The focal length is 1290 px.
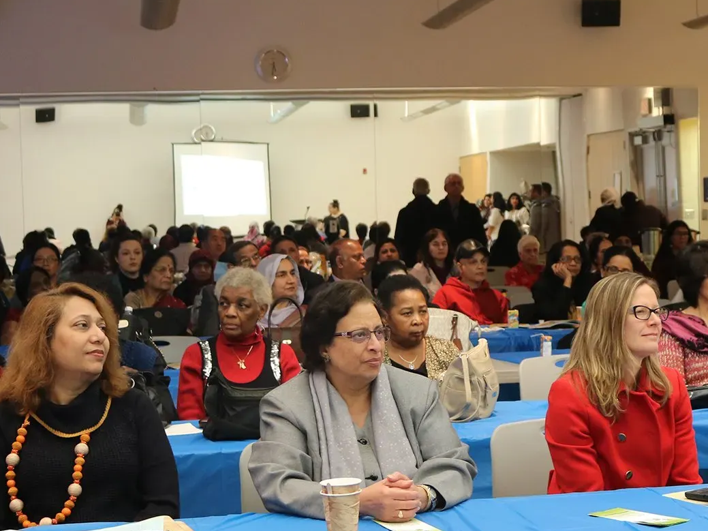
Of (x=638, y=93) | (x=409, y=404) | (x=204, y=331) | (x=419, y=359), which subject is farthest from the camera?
(x=638, y=93)

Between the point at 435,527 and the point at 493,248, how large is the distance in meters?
11.3

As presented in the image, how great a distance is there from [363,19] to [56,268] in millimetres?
4544

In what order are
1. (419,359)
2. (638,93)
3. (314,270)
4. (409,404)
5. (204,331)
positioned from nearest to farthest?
1. (409,404)
2. (419,359)
3. (204,331)
4. (314,270)
5. (638,93)

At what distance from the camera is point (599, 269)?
35.0 feet

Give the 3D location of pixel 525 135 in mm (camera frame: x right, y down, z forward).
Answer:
(1914, -1457, 14425)

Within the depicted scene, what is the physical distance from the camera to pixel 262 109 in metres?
13.9

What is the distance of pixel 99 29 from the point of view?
13.7 metres

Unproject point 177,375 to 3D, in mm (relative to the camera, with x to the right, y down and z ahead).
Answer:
(-915, 573, 6786)

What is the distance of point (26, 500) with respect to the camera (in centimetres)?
346

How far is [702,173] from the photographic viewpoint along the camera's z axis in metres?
14.6

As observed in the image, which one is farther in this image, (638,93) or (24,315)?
(638,93)

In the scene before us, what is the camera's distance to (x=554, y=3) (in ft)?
46.8

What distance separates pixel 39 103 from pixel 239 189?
7.38ft

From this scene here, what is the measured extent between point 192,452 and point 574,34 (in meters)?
10.8

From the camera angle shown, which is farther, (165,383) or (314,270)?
(314,270)

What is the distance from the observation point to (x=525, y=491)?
13.0 ft

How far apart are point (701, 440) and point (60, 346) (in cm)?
238

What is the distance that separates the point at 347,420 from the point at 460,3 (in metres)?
9.25

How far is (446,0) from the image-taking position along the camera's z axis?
46.3 feet

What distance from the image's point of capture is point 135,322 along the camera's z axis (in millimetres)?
6020

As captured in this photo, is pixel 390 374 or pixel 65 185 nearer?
pixel 390 374

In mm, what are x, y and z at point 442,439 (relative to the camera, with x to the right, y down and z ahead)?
(236, 464, 3422)
